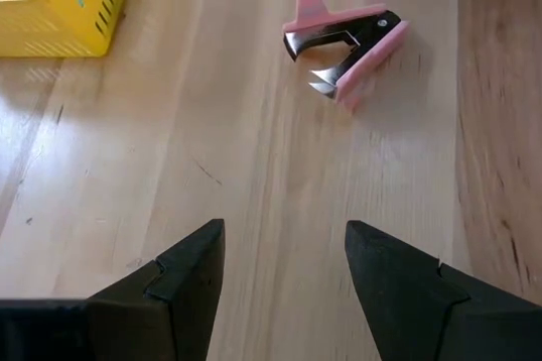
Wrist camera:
Q1. Which side, right or left, should the arm veer to deliberately nudge the pink staple remover at pixel [369, 26]?
A1. right

Q2. Pushing the pink staple remover at pixel [369, 26] from its right side in the image, would it travel toward the edge or the middle of the photo?
A2. the middle

